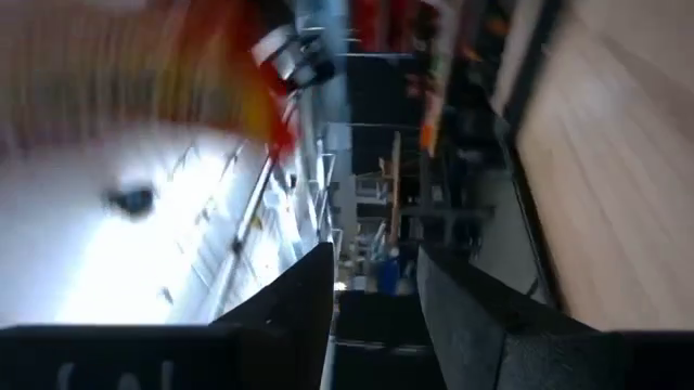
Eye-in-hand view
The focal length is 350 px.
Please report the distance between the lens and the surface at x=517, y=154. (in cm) approximately 69.3 centimetres
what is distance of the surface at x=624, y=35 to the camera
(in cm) approximately 39.8 centimetres
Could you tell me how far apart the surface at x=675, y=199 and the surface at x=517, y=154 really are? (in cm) approximately 41.1 centimetres
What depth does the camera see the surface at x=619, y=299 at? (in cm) approximately 34.3 centimetres
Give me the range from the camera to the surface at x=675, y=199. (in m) approximately 0.296 metres
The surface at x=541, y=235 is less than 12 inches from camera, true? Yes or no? no
